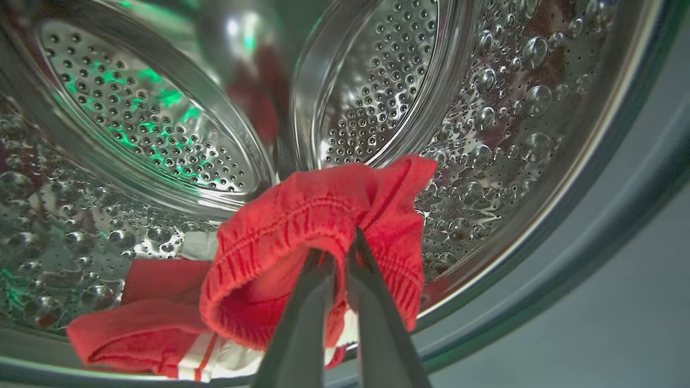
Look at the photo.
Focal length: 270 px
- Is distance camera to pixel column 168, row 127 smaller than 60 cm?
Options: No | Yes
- Yes
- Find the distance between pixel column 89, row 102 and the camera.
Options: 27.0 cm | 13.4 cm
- 27.0 cm
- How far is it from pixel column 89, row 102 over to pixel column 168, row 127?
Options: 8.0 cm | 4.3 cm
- 8.0 cm
